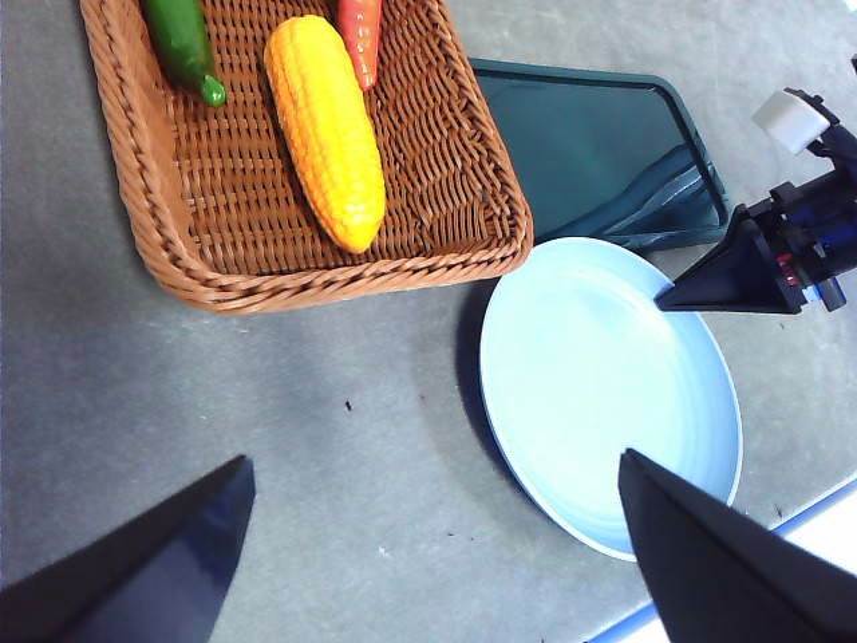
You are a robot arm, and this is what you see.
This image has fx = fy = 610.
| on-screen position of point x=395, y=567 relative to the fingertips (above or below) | below |
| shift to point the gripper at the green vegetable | 13.1cm left / 9.4cm up |
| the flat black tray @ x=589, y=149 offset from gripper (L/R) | 12.0cm right |
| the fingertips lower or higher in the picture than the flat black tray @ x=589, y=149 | lower |
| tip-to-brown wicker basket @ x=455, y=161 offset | 0.9cm right / 3.5cm up / 26.0cm forward |
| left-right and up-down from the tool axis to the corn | 5.8cm left / 5.5cm up |
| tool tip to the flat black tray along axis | 40.0cm |
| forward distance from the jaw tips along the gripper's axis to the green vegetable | 23.4cm |
